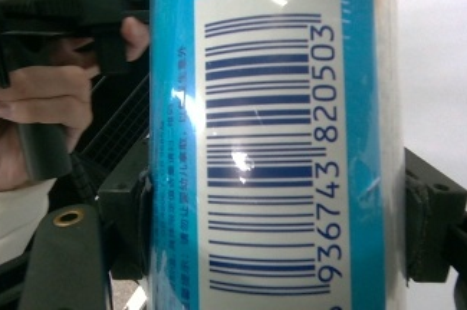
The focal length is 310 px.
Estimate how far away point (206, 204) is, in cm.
5.8
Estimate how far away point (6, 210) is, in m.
0.181
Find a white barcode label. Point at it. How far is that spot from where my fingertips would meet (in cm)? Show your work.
Where the fingertips would meet: at (262, 161), depth ≈ 11.2 cm
White barcode label: at (275, 249), depth ≈ 5.4 cm
Ahead = object depth − fingertip depth = 5.4 − 11.2 = -5.8 cm
Right of the fingertips ≈ -0.2 cm
Down from the fingertips ≈ 1.1 cm
Total distance = √(ahead² + right² + down²) = √((-5.8)² + (-0.2)² + 1.1²) = 5.9 cm
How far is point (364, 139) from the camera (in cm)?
5.8
